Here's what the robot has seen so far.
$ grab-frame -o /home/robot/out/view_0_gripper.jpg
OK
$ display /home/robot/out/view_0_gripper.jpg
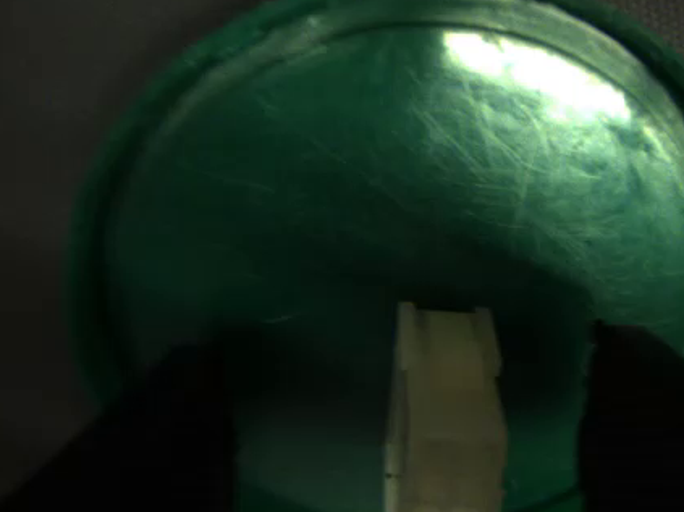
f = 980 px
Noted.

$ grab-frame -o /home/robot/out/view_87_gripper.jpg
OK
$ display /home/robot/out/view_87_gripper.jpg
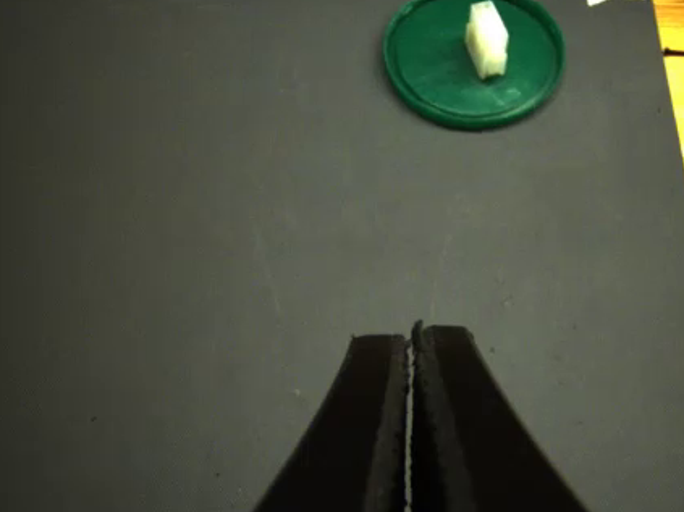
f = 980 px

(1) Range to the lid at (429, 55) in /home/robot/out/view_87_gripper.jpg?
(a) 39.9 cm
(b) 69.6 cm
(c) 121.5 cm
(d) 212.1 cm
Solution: a
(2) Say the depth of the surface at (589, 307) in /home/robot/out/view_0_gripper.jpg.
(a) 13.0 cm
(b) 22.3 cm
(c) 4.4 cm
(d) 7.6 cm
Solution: a
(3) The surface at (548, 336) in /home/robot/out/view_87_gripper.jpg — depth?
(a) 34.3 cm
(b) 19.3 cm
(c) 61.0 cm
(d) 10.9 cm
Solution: a
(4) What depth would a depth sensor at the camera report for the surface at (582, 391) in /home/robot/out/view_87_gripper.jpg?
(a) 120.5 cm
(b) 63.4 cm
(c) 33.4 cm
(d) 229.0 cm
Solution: c
